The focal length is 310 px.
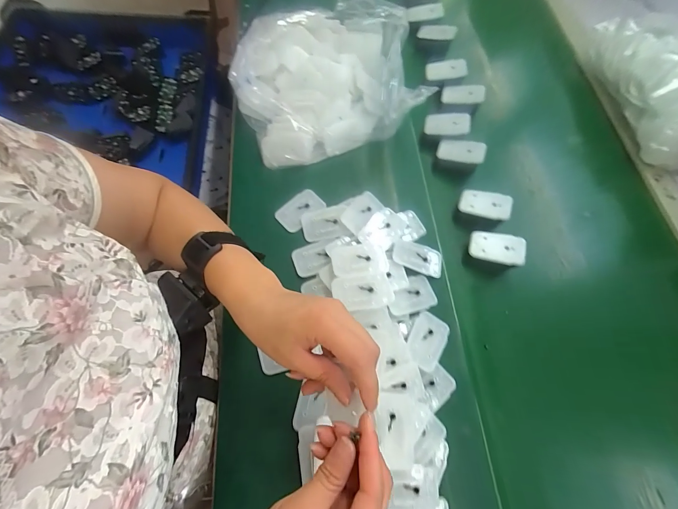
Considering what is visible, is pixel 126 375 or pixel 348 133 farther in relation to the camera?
pixel 348 133

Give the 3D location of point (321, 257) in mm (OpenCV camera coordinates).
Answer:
(-24, 4, 419)

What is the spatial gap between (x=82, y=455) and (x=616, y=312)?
80.5 centimetres

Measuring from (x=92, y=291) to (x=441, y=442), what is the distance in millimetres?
362

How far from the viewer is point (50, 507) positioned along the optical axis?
0.162m

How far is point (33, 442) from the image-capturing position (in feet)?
0.522

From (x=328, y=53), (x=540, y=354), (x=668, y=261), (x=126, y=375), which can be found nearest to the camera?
(x=126, y=375)

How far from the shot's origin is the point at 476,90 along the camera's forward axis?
20.29 inches

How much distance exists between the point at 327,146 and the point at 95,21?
0.675 metres

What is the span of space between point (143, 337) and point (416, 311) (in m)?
0.296

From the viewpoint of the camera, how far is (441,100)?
0.524 metres

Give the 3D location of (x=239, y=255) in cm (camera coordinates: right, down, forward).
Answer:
(-9.1, 0.1, 28.4)

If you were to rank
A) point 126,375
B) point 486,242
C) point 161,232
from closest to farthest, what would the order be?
point 126,375 → point 161,232 → point 486,242

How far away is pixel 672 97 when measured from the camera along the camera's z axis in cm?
46.4

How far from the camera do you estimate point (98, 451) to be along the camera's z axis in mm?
183

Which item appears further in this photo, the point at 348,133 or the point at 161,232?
the point at 348,133

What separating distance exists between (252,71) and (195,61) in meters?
0.356

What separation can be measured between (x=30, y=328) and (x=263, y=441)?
257 mm

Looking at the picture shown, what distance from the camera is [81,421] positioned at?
181 mm

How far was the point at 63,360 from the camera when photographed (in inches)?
7.09

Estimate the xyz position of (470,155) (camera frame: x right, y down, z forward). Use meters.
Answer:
(0.199, -0.150, 0.465)

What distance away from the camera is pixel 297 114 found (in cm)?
46.6

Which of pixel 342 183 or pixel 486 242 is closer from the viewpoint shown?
pixel 486 242
